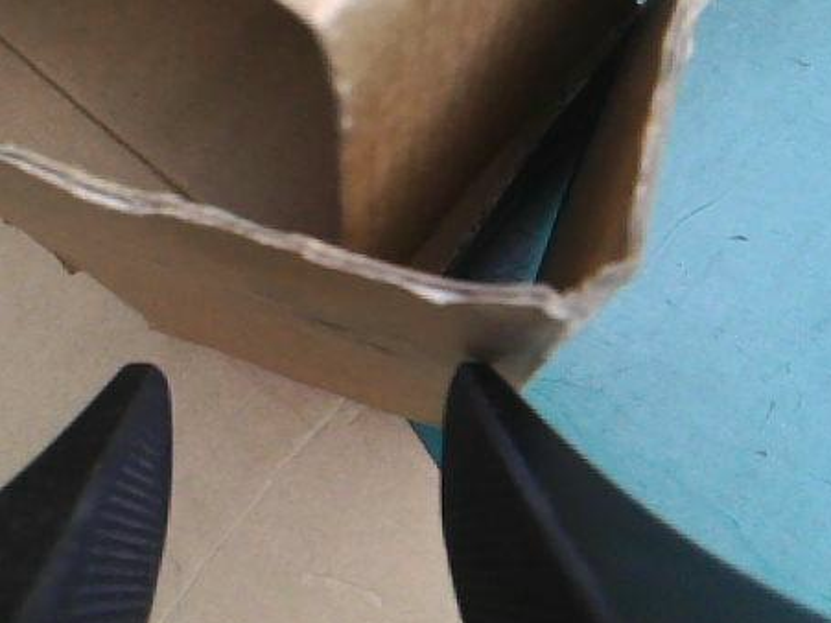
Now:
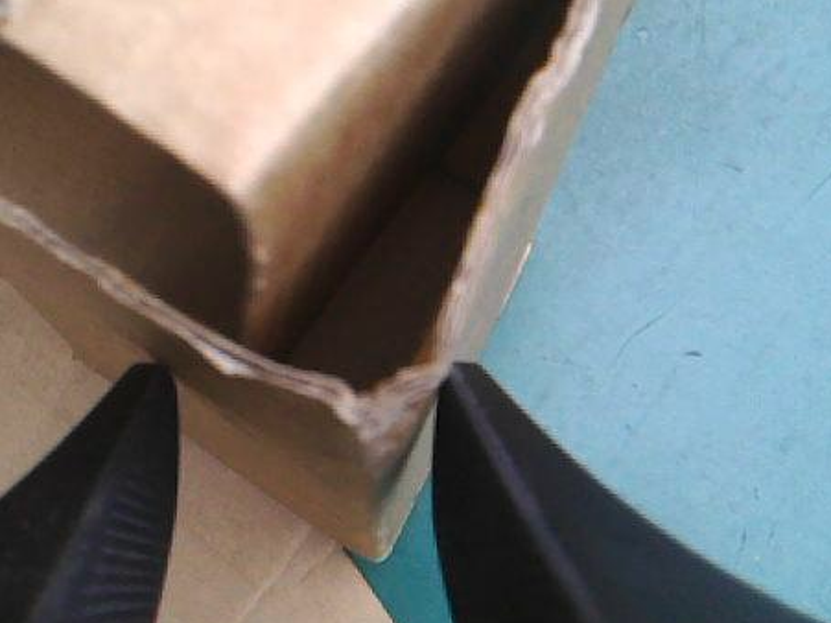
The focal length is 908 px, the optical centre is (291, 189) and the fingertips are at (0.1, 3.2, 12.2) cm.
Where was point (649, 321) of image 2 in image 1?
[700, 206]
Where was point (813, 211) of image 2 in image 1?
out of view
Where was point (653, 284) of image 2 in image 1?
[707, 172]
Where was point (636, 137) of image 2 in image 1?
[704, 30]
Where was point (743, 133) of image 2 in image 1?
[813, 30]
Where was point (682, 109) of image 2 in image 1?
[753, 4]
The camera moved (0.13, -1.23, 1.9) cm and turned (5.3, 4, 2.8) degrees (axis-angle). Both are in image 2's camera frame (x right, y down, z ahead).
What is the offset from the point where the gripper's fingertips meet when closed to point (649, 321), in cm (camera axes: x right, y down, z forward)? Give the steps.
In image 1: (700, 206)
Lens distortion: small
With the camera's turn undone = (700, 206) rotated by (-5.3, -4, -2.8) degrees = (630, 271)
Parallax in y = 271 - 321 = -50 px
Pixels from centre = 271 - 189 = 82 px
Depth = (focal length * move down - pixels from centre * move ahead) / parallax = (908 * (-1.23) - 82 * 1.9) / (-50) = (-1116.84 - 155.8) / (-50) = -1272.64 / (-50) = 25.5 cm
Right of the camera = (x - centre x) * depth / focal length = (649 - 291) * 25.5 / 908 = 10.1 cm
Down from the camera = (y - centre y) * depth / focal length = (321 - 189) * 25.5 / 908 = 3.7 cm
Offset = (right, down, depth) - fingertips = (10.1, 3.7, 25.5) - (0.1, 3.2, 12.2) = (10.0, 0.5, 13.3) cm
If I closed now, would that point be between the fingertips? no
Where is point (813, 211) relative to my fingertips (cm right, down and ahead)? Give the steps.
In image 1: out of view, so can't triangulate
Depth ≈ 25.8 cm
Right of the camera = (x - centre x) * depth / focal length = (813 - 291) * 25.8 / 908 = 14.8 cm
Down from the camera = (y - centre y) * depth / focal length = (211 - 189) * 25.8 / 908 = 0.6 cm
Offset = (right, down, depth) - fingertips = (14.8, 0.6, 25.8) - (0.1, 3.2, 12.2) = (14.7, -2.6, 13.6) cm
If I closed now, would that point be between the fingertips? no
